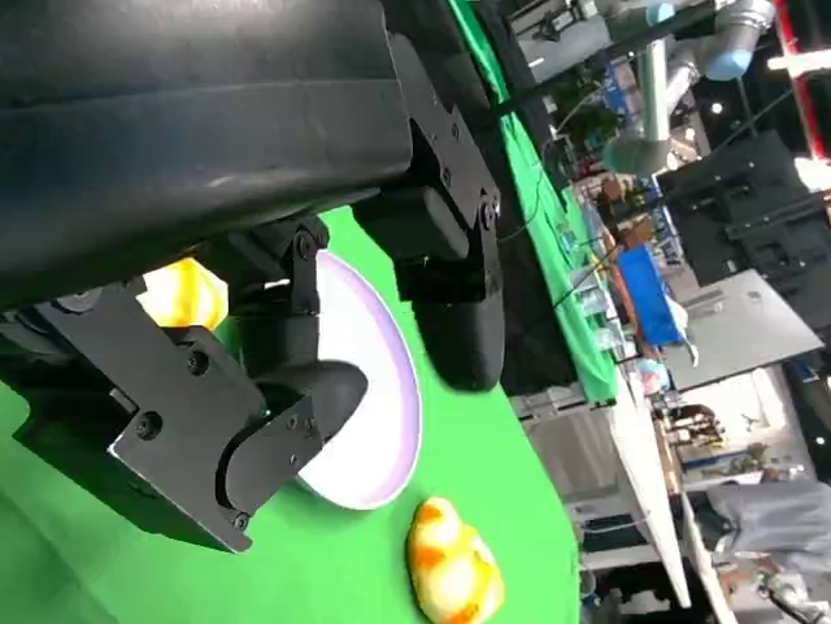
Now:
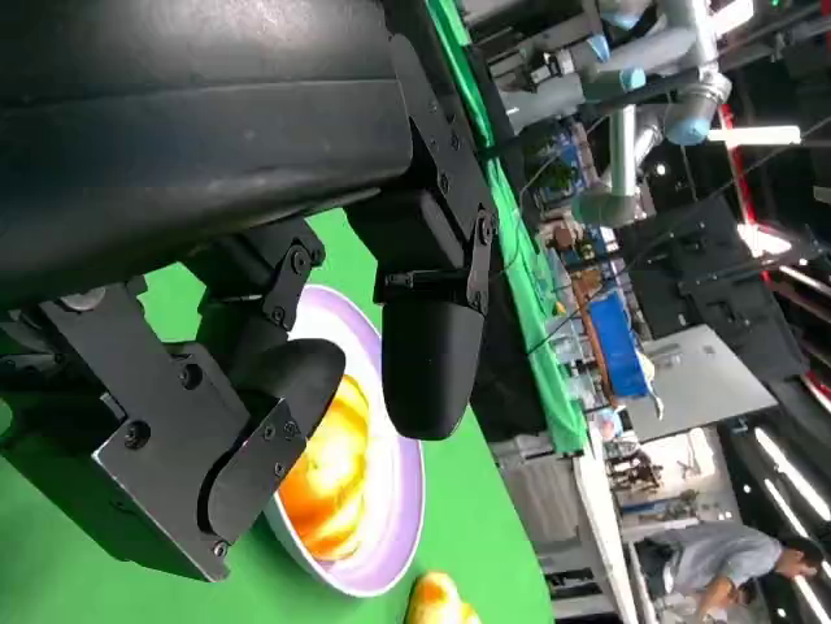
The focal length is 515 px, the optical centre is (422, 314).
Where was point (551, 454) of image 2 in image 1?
[583, 404]
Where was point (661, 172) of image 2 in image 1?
[717, 110]
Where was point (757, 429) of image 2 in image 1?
[828, 378]
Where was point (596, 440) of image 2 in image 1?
[638, 391]
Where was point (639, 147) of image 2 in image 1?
[674, 88]
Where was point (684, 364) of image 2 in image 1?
[727, 311]
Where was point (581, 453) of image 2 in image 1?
[613, 402]
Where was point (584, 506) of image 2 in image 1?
[620, 454]
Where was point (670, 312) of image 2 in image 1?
[718, 259]
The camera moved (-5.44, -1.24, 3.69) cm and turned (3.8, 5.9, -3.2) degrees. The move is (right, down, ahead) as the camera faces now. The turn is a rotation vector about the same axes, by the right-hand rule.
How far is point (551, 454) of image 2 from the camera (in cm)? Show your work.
Match in image 1: (583, 404)
Lens distortion: small
Without the rotation = (583, 404) rotated by (-3.8, -5.9, 3.2) degrees = (522, 444)
Parallax in x = 522 - 551 = -29 px
Pixels from centre = 522 - 422 = 100 px
Depth = (focal length × move right - pixels from centre × move ahead) / parallax = (515 × (-5.44) - 100 × 3.69) / (-29) = (-2801.6 - 369) / (-29) = -3170.6 / (-29) = 109.3 cm
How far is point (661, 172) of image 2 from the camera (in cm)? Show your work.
Match in image 1: (717, 110)
Lens distortion: small
Without the rotation = (717, 110) rotated by (-3.8, -5.9, 3.2) degrees = (654, 172)
Parallax in x = 654 - 661 = -7 px, too small to triangulate
Depth by eye ≈ 482.4 cm
